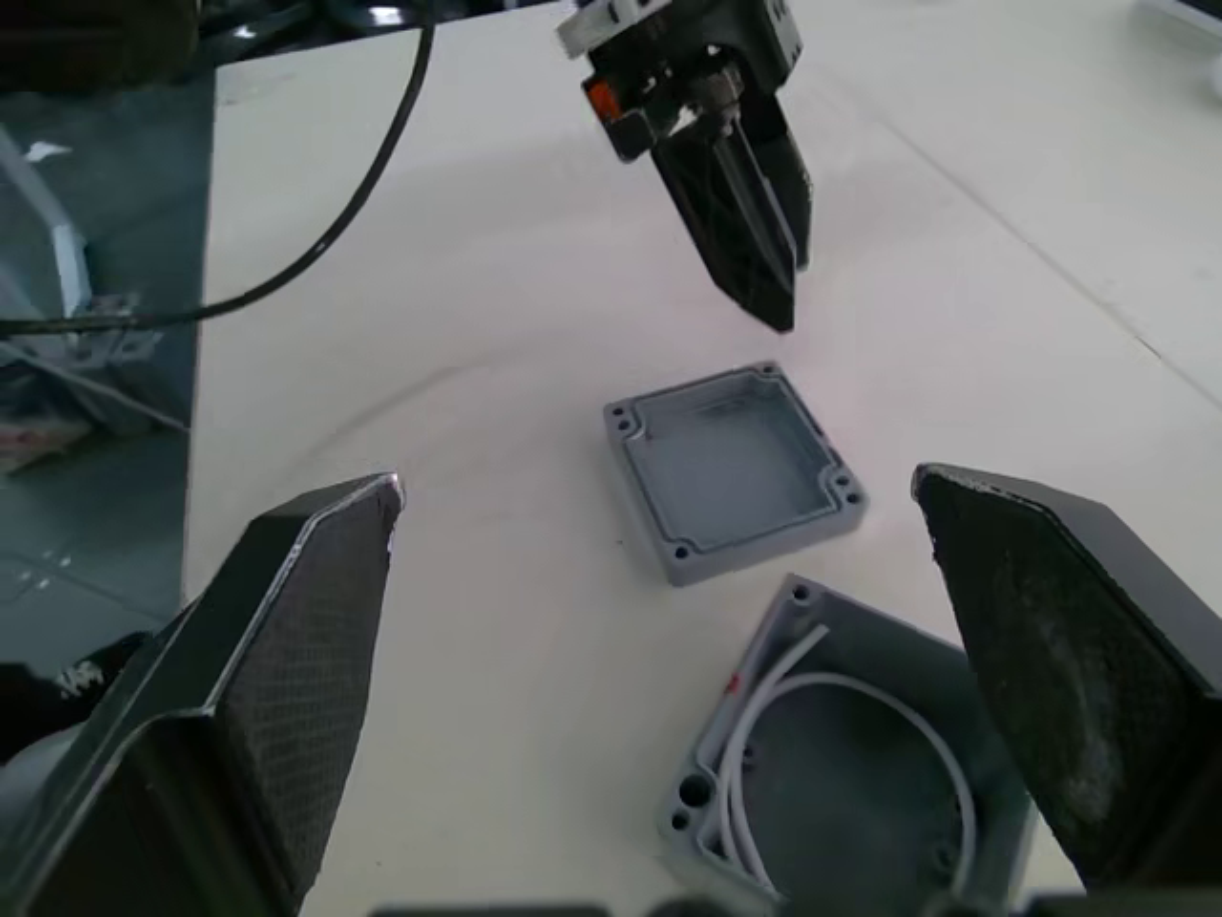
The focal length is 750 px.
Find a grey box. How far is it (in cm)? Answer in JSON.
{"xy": [736, 476], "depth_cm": 27.1}
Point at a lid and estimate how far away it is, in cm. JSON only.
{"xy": [1093, 648], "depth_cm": 6.7}
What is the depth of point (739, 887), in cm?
16.1
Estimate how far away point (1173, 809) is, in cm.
6.0
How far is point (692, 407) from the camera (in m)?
0.29
